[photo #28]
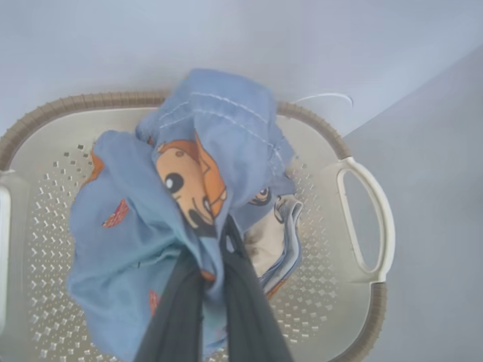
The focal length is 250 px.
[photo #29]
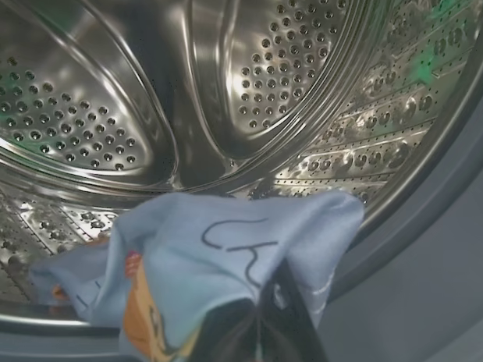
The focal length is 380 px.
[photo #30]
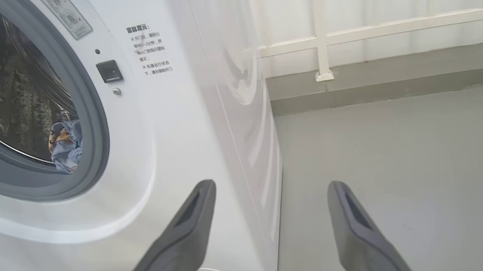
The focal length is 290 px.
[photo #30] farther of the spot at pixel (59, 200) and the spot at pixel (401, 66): spot at pixel (401, 66)
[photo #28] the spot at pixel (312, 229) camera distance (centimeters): 30.9
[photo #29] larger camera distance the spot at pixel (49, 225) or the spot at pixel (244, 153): spot at pixel (244, 153)
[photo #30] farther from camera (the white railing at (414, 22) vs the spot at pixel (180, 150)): white railing at (414, 22)
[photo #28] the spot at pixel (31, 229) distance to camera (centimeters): 18.1
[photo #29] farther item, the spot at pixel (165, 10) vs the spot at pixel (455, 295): spot at pixel (165, 10)
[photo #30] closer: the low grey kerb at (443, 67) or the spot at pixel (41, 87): spot at pixel (41, 87)
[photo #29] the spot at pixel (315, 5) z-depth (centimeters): 41.3
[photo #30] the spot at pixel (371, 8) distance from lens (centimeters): 112.6
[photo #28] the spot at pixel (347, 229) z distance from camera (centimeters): 26.7
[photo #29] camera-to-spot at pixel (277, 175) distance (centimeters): 46.3
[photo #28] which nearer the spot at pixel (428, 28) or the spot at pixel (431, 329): spot at pixel (428, 28)
